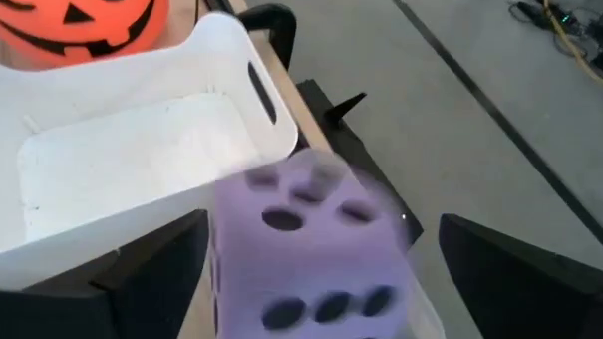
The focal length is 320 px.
The distance between the camera and the point at (47, 249) comes out to 15.9 centimetres.
The segment joining the point at (40, 49) and the point at (546, 35) has a length of 256.0 centimetres.
Measured in 3D, the distance from the point at (496, 304) to the point at (109, 230) is 17.9 centimetres.
Relative to the camera, the point at (496, 304) sits at a depth of 8.2 centimetres.
The 3D distance between the point at (58, 115) and the point at (47, 249) comes to 14.3 centimetres.
In camera coordinates, the point at (376, 263) has a depth of 17.4 centimetres.
Out of the point at (546, 35) and the point at (58, 115), closest to the camera is the point at (58, 115).
From where the picture was taken, the point at (109, 230) is about 17.4 centimetres away.
